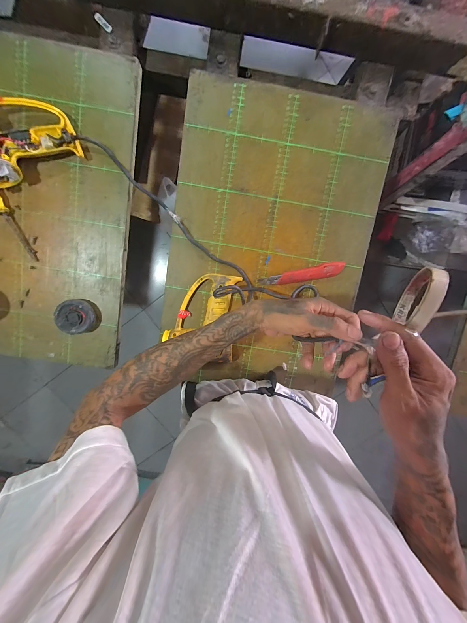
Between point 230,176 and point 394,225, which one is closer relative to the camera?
point 230,176

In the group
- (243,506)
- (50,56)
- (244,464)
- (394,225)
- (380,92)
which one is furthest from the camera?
(394,225)

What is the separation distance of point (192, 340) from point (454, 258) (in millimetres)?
1441

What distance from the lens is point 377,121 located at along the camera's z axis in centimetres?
44.1

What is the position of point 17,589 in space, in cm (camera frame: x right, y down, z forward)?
(-14.0, 18.1, 15.1)

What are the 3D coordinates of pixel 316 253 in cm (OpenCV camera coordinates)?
(17.1, -11.9, 47.8)

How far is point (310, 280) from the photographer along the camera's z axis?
48.1 centimetres

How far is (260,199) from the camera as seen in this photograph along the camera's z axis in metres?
0.459

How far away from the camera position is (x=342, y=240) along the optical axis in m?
0.485

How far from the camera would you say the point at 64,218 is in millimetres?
460

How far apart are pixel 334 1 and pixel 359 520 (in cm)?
70.7

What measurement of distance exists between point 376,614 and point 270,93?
65.9cm

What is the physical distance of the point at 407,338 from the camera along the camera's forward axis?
8.73 inches

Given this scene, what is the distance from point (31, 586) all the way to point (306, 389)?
0.478 metres

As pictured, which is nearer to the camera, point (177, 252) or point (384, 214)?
point (177, 252)

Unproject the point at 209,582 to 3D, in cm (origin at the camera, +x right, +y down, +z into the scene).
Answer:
(-1.6, 18.2, 15.6)

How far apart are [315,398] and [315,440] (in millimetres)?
180

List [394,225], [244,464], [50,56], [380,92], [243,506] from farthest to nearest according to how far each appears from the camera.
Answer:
[394,225] → [380,92] → [50,56] → [244,464] → [243,506]

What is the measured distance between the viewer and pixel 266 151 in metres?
0.448

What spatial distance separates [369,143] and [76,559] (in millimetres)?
690

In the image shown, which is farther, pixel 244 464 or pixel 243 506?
pixel 244 464

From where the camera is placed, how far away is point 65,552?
176 millimetres

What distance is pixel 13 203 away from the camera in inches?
17.76
